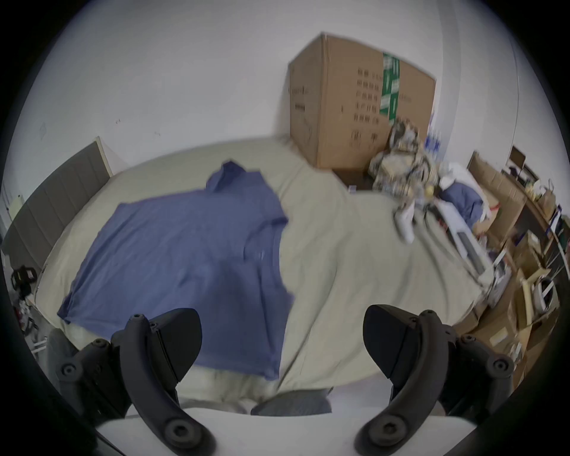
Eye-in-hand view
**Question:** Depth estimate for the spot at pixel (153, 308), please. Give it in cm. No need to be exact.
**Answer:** roughly 23 cm

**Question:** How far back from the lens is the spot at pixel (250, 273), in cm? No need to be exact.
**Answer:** roughly 30 cm

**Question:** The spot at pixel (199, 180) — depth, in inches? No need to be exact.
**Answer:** roughly 22 in

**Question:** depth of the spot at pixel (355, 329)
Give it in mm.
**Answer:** roughly 225 mm

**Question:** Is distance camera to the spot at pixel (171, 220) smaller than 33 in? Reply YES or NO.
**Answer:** YES

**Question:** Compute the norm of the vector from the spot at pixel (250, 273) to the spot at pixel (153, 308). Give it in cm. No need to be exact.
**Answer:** roughly 21 cm

